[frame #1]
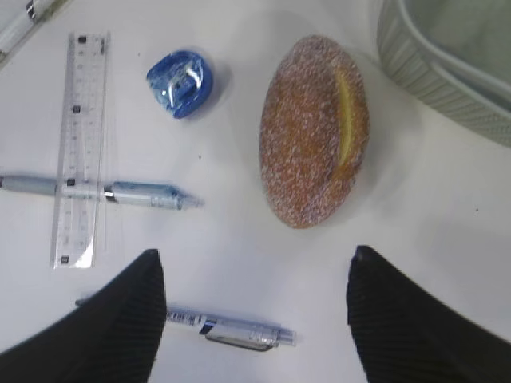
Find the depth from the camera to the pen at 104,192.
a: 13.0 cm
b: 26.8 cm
b
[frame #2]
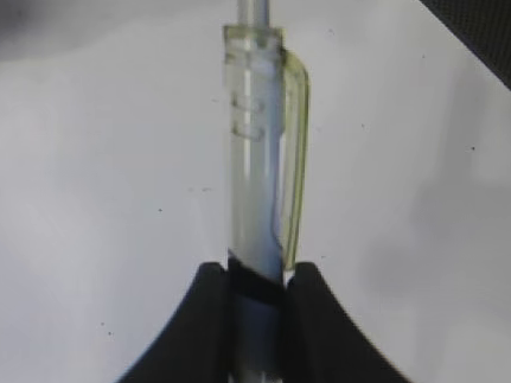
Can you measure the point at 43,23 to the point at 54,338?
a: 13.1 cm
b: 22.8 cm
a
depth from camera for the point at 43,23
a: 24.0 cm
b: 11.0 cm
a
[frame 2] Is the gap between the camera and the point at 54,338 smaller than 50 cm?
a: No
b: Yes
b
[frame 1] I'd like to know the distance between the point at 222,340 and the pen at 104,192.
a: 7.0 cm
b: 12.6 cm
b
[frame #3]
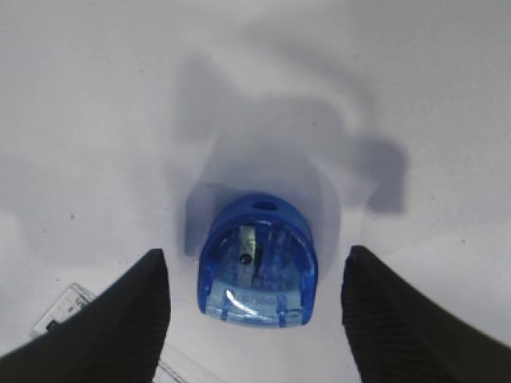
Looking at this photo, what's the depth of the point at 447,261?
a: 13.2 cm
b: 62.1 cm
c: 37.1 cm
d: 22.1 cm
a
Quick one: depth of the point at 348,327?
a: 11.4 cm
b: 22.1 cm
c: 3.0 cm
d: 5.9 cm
a
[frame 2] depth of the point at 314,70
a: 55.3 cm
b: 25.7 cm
b
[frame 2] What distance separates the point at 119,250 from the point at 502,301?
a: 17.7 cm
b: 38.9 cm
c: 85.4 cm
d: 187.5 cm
a
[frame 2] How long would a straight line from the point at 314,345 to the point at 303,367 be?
0.5 cm
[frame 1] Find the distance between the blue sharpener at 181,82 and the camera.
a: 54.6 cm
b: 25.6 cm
b
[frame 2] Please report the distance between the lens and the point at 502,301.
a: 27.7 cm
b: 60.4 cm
a
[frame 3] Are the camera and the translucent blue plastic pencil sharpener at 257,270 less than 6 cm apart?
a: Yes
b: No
b
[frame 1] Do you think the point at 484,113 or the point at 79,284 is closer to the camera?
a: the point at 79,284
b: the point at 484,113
b
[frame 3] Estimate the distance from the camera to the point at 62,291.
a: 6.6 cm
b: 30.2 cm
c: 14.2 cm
c
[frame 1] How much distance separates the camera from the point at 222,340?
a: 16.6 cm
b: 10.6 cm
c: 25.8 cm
c
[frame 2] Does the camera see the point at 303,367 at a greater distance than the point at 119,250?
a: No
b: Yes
a
